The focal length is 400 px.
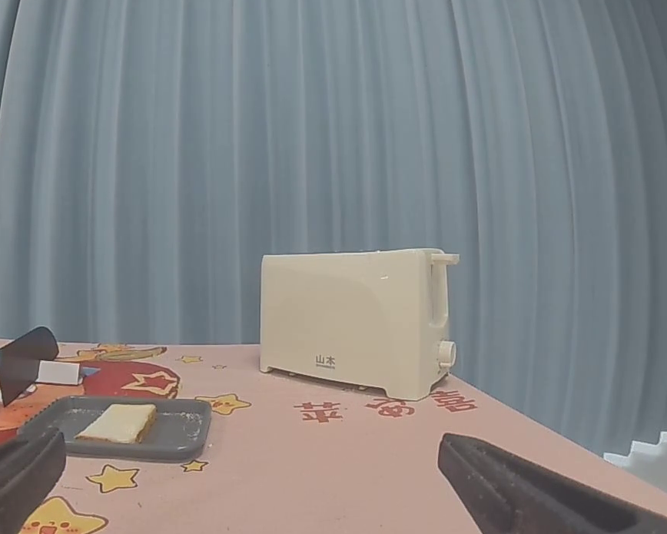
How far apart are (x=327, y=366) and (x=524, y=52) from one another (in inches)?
59.60

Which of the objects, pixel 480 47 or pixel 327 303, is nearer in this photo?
pixel 327 303

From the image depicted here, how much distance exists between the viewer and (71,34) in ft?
3.356

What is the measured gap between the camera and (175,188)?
1127mm

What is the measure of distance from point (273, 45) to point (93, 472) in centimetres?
129.8

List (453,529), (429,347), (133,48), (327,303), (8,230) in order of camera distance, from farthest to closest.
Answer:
1. (133,48)
2. (8,230)
3. (327,303)
4. (429,347)
5. (453,529)

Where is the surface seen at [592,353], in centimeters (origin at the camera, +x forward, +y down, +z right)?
(144.4, 33.7, 100.7)

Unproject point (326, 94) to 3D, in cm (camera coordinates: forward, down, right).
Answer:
(123.1, -55.7, -1.1)

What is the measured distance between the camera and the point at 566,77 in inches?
55.92

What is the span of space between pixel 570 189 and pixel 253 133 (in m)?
1.171

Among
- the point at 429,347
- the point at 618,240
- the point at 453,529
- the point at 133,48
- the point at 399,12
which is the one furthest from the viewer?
the point at 618,240

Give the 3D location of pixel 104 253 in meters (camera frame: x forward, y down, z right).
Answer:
(1.087, -0.034, -0.694)

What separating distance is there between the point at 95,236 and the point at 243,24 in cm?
84.9

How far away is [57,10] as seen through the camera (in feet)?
3.380

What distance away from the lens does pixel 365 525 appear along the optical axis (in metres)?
0.214

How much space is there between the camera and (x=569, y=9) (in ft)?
4.689

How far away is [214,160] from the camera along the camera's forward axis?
1155mm

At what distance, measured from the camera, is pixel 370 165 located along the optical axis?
1262mm

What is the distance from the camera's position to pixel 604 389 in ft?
4.786

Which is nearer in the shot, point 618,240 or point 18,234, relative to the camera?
point 18,234

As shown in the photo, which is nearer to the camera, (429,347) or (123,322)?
(429,347)

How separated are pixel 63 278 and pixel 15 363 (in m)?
0.884

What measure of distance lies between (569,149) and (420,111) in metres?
0.630
